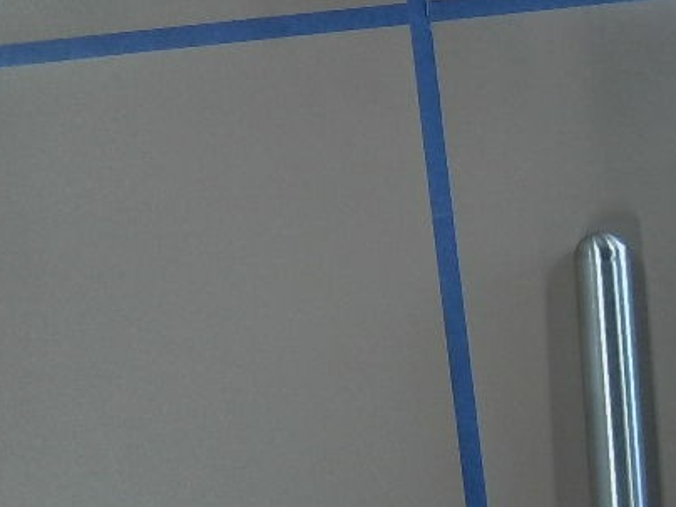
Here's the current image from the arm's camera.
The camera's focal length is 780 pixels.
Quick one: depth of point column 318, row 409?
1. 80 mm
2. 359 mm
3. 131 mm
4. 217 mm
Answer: 2
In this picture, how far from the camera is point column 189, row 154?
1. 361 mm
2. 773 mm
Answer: 1
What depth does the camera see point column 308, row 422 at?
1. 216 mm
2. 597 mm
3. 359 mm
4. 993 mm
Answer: 3
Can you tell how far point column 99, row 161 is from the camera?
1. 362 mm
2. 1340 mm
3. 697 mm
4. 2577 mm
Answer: 1
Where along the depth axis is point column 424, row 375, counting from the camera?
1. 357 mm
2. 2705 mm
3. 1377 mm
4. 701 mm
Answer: 1
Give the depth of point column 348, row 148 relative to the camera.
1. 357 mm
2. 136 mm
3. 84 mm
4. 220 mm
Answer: 1
